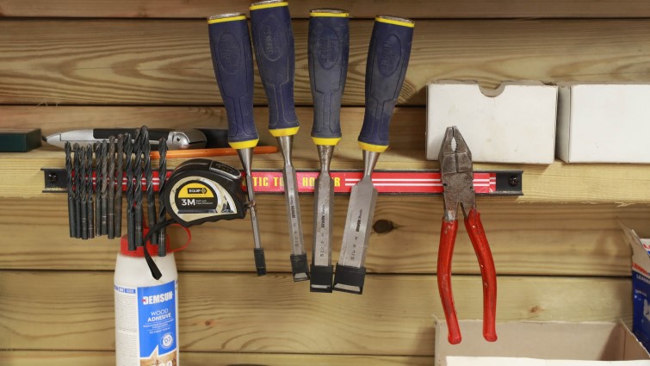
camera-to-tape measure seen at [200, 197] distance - 1011 mm.
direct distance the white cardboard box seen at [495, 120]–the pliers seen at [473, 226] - 101 mm.
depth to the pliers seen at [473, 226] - 1014 mm.
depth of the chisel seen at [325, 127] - 1003 mm.
